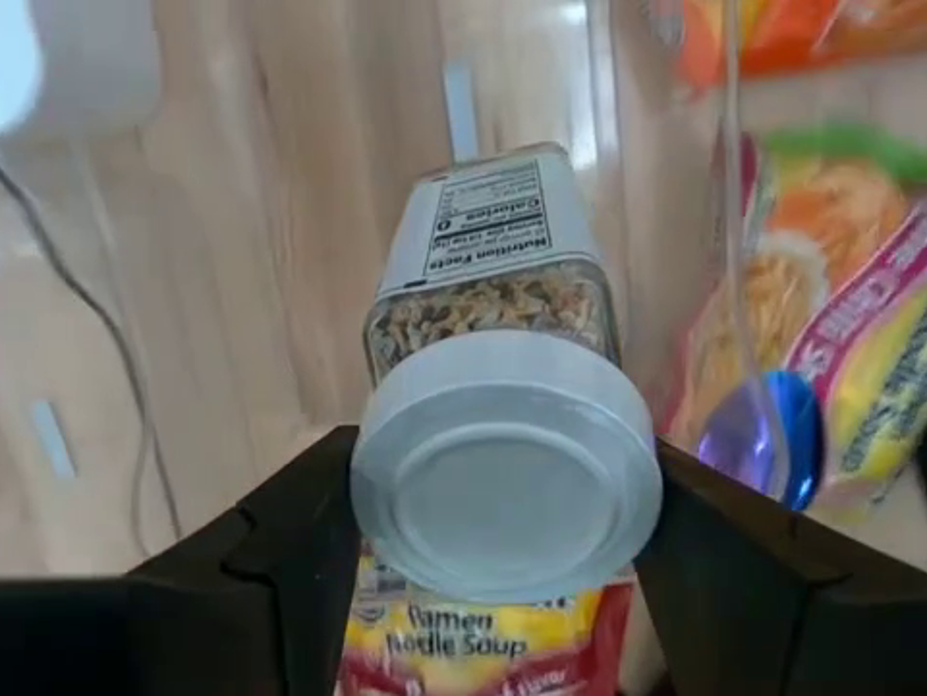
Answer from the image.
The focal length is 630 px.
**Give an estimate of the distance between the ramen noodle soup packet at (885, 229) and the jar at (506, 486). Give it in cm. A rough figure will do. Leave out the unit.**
18

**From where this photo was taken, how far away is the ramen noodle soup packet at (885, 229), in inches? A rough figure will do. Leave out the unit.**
8

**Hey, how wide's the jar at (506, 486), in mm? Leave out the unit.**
39

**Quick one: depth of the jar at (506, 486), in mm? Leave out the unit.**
84

